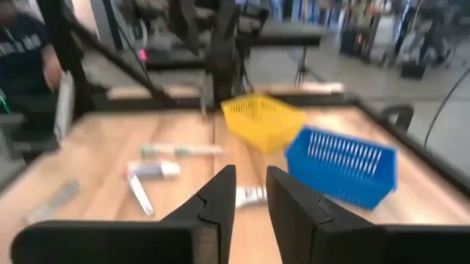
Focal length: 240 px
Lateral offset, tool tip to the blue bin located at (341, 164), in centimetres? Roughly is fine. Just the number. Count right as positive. 18
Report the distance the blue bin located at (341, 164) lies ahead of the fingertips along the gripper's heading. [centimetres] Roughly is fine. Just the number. 28
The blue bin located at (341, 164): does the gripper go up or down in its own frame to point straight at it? down
